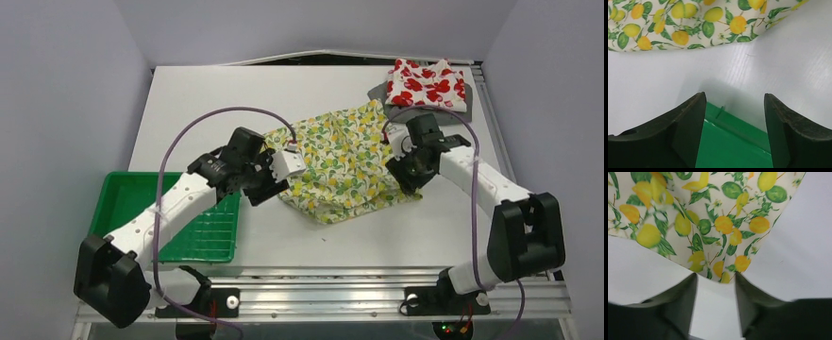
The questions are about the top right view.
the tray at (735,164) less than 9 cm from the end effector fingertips No.
